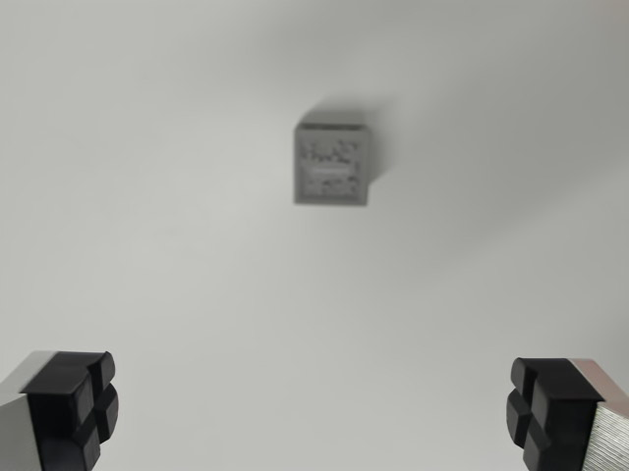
Which is further off, the spot at pixel [488, 335] or the spot at pixel [258, 56]?
(A) the spot at pixel [258, 56]
(B) the spot at pixel [488, 335]
Answer: (B)
how far is the spot at pixel [358, 357] from the spot at pixel [581, 265] in real life
(A) 10.1 centimetres
(B) 21.0 centimetres
(C) 2.3 centimetres
(D) 4.8 centimetres
Answer: (B)
Estimate the camera's range to the spot at pixel [392, 239].
(A) 19.5 centimetres
(B) 42.5 centimetres
Answer: (B)
how far is the spot at pixel [258, 56] from the spot at pixel [488, 335] in real life
(A) 31.0 centimetres
(B) 20.1 centimetres
Answer: (A)
